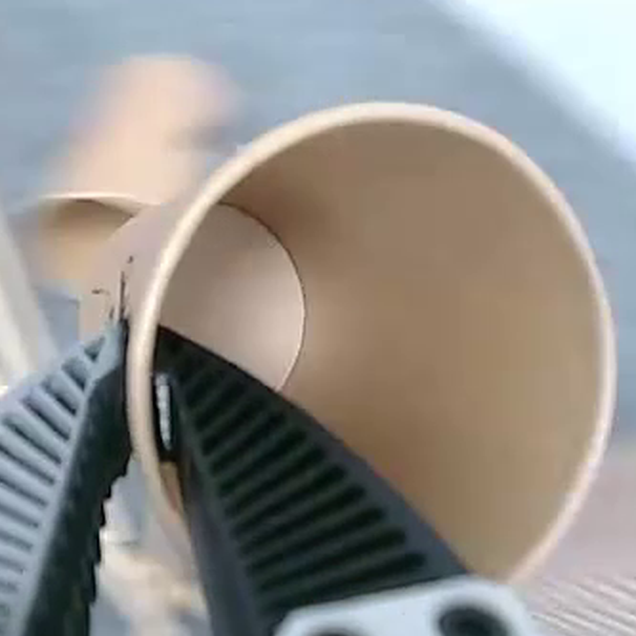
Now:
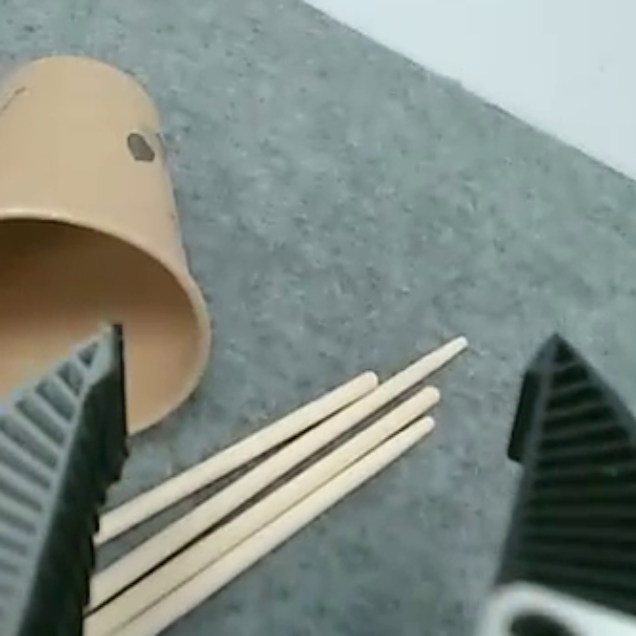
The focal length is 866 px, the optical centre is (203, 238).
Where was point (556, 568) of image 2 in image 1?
on the gripper
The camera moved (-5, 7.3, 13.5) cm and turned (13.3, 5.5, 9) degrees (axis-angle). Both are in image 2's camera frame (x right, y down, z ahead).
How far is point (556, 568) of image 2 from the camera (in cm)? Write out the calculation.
Same point in image 1: it moves with the camera, so can't triangulate
Depth ~ 8.4 cm
